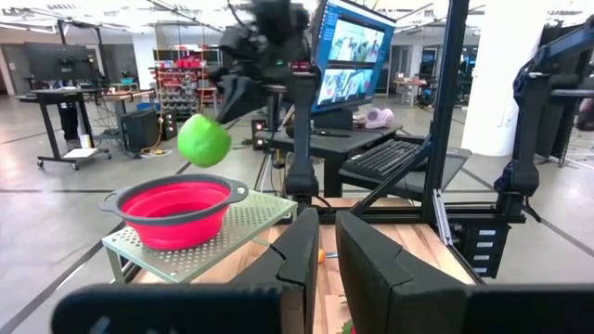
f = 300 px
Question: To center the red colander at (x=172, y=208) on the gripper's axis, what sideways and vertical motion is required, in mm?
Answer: 216 mm to the left and 167 mm down

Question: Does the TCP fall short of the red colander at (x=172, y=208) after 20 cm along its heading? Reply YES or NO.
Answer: YES

